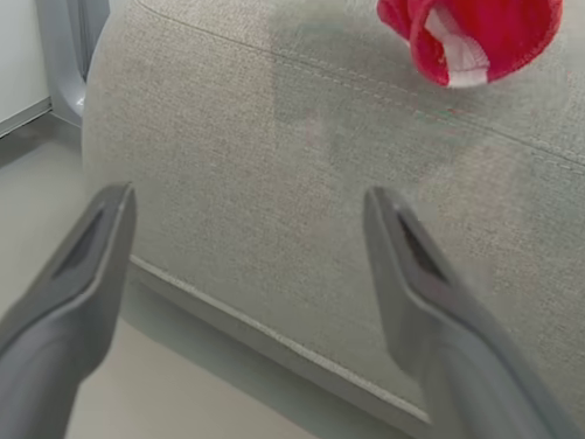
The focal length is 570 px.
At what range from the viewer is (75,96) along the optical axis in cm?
70.6

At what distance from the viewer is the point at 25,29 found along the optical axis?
2.047ft

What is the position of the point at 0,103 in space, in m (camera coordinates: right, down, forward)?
(-0.350, -0.140, 0.642)

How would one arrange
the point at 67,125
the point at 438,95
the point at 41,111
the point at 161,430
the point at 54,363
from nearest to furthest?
the point at 54,363 → the point at 438,95 → the point at 161,430 → the point at 41,111 → the point at 67,125

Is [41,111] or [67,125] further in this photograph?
[67,125]

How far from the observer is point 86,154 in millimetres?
460

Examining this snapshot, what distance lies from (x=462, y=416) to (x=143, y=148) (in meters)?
0.366

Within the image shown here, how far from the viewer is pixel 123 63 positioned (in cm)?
39.6

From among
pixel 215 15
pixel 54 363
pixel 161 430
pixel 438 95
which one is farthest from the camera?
pixel 161 430

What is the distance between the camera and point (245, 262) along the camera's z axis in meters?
0.421

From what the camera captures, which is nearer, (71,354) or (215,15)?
(71,354)

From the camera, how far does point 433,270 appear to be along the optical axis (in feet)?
0.297

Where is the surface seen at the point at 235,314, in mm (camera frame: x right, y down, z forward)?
(-46, 76, 465)

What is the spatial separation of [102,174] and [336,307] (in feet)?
0.700

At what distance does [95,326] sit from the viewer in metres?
0.081

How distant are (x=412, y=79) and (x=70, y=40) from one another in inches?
19.80

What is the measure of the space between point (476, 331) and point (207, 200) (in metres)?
0.334

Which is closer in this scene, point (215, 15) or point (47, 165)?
point (215, 15)

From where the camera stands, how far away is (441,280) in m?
0.089

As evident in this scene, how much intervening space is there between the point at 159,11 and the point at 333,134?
159 millimetres

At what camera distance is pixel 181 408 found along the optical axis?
523mm

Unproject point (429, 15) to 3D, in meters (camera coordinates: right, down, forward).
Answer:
(0.071, -0.106, 0.293)

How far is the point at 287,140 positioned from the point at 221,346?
0.955 ft
